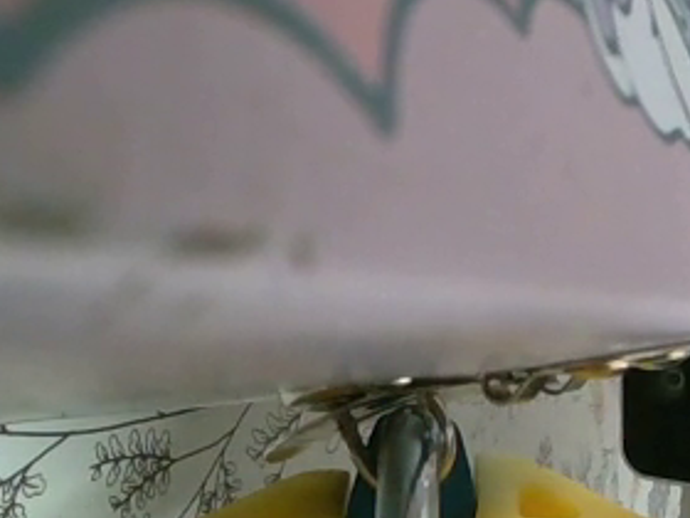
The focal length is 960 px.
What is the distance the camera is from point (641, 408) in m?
0.208

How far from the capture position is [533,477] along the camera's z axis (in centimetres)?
8.8

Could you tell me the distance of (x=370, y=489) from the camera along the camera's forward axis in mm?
84

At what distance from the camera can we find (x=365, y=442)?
8.1 cm

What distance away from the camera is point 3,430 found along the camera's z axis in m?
0.138

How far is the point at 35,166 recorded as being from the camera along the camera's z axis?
3.3 cm

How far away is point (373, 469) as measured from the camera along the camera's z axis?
0.253ft

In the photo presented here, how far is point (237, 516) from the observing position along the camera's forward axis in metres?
0.084

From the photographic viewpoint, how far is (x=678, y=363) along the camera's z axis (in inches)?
7.94
